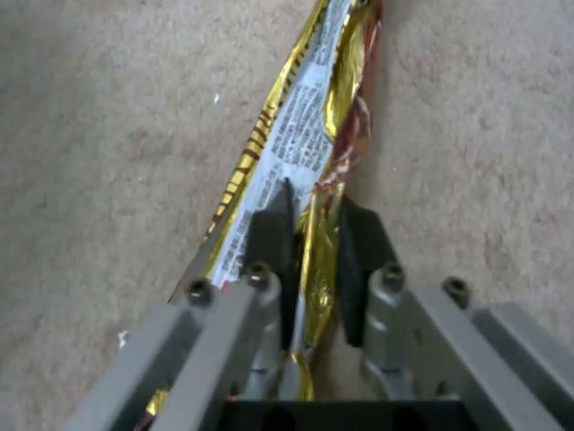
Question: Judging by depth only, is the gold wrapper seen at (x=311, y=137) nearer to the viewer than point (x=183, y=26)? Return a boolean.
Answer: true

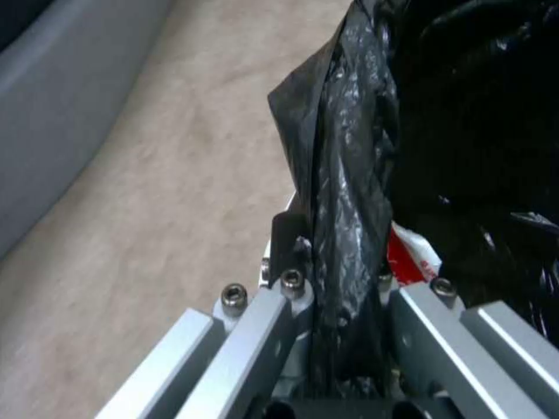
Question: Judging by depth only, is point (x=89, y=217) nearer to the viewer than point (x=128, y=295)? Return a boolean.
Answer: false

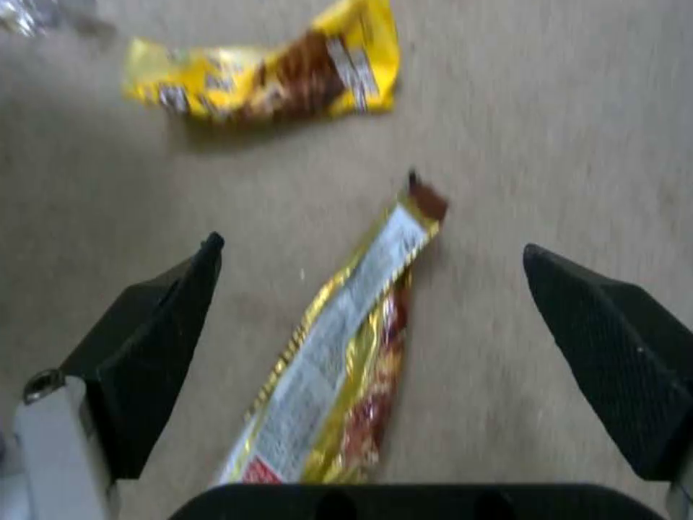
Question: Judging by depth only, is point (x=39, y=38) nearer to the viewer than point (x=467, y=268)? Return a boolean.
Answer: false

